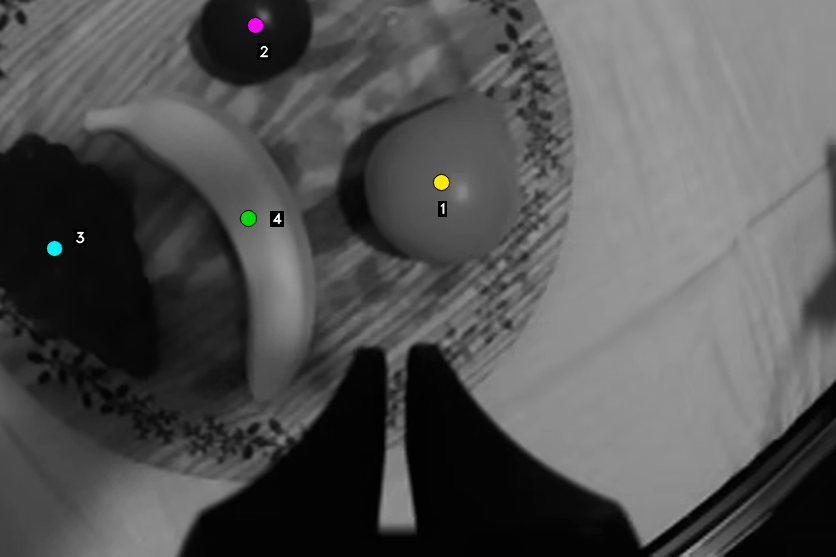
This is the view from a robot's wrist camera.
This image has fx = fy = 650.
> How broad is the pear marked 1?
2.6 in
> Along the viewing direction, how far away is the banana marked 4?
10.5 in
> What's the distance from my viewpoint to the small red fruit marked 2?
9.9 in
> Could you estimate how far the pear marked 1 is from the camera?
10.2 in
